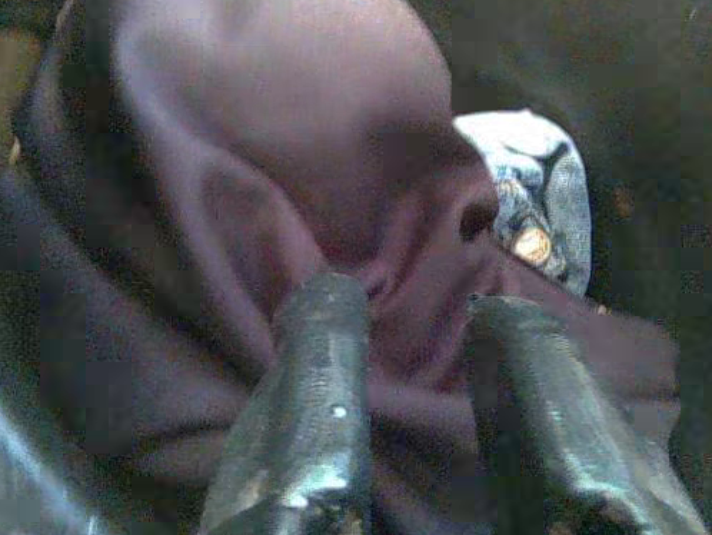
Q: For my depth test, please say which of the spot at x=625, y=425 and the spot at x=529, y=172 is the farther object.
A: The spot at x=529, y=172, it's more distant.
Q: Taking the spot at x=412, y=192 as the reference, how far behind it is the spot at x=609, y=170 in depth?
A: Approximately 0.160 m.
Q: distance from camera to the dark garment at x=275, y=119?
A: Looks like 0.131 m.
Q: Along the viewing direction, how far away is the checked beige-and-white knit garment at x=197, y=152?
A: I don't see any checked beige-and-white knit garment in this image.
